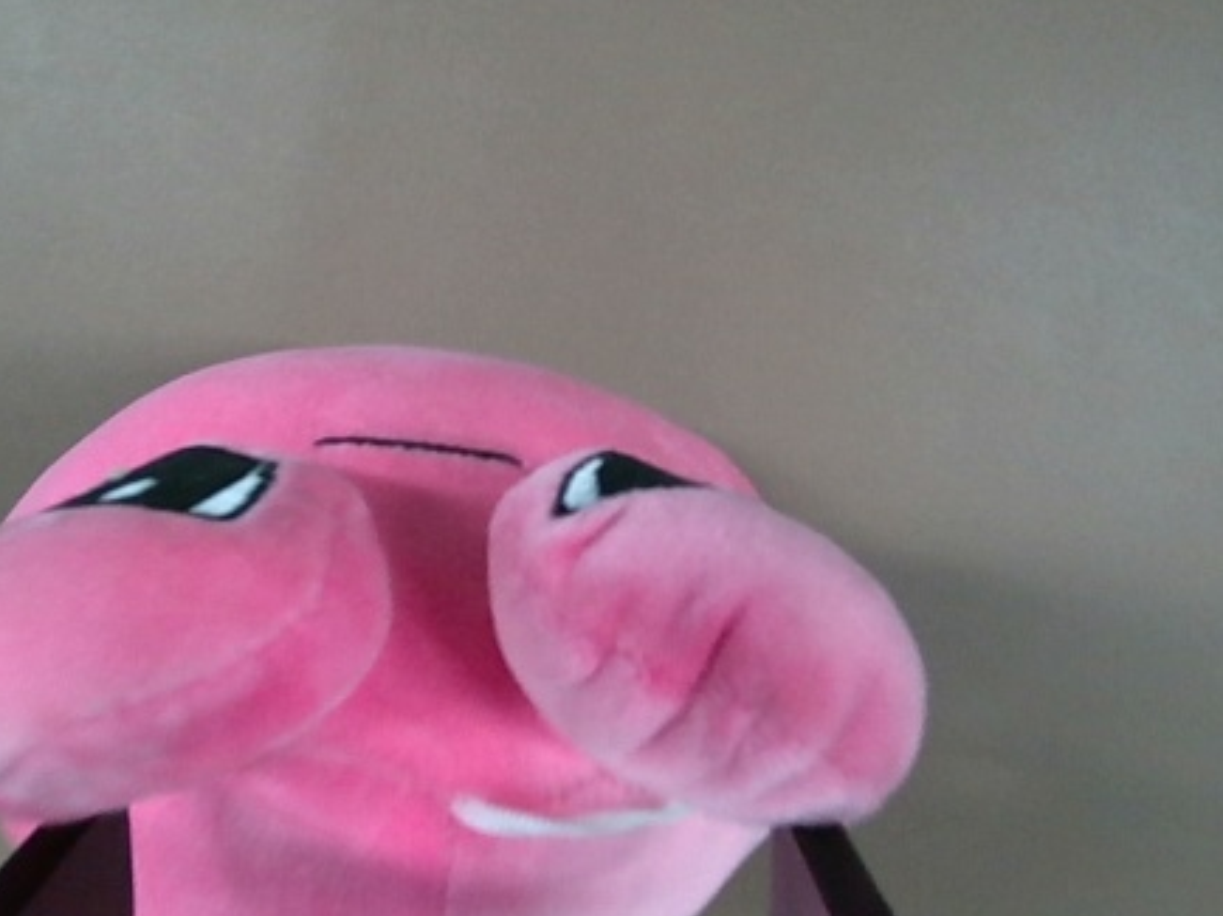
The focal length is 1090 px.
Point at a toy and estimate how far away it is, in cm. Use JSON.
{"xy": [449, 666], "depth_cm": 20.1}
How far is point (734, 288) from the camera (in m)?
0.298
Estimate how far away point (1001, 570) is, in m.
0.308
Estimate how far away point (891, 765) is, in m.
0.144
